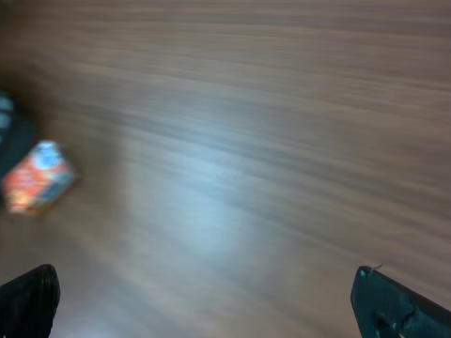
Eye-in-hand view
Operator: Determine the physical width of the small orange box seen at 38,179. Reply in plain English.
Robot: Close to 5.7 cm.
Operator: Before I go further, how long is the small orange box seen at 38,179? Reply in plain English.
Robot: around 8.2 cm
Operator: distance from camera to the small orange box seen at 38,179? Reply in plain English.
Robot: Roughly 32.3 cm.
